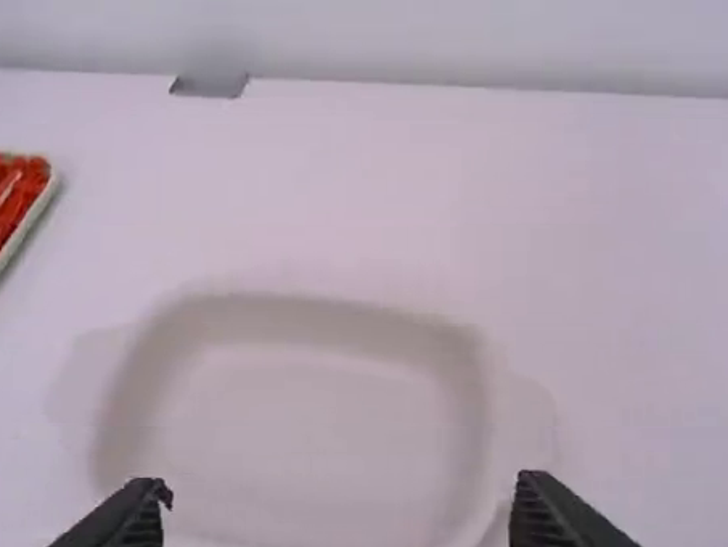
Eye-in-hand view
| measured distance the spot at pixel (645,73) to the spot at pixel (21,81) (meters) | 0.54 |
| measured distance the spot at pixel (585,143) to the spot at pixel (163,163) (meters) | 0.32 |
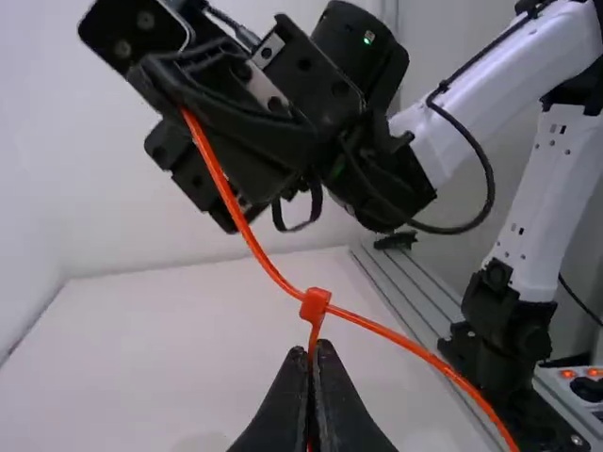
| measured distance the spot at pixel (586,169) to the spot at pixel (146,301) (meters) | 0.76 |
| measured distance the spot at pixel (433,169) to the spot at pixel (252,186) (meters) | 0.18 |
